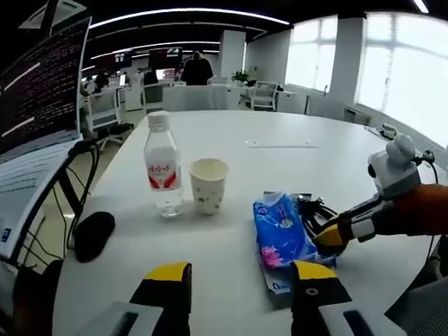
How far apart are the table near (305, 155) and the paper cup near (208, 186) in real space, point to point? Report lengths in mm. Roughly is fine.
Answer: 414 mm.
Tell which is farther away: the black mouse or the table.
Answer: The table.
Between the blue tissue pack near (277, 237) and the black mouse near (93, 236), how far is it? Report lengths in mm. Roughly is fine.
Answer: 290 mm.
